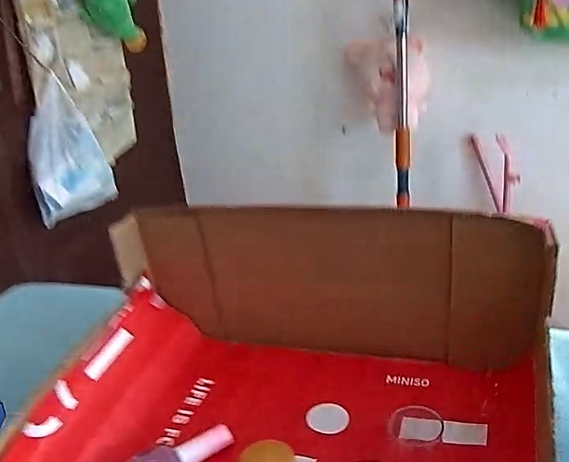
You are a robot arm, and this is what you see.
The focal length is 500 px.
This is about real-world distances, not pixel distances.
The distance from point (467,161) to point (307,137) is 43.6 cm.
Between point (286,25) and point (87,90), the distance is 52.7 cm.
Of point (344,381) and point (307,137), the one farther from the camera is point (307,137).
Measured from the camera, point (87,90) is 106.4 cm away.
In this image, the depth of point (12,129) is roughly 91.9 cm.
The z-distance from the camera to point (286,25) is 123.7 cm.
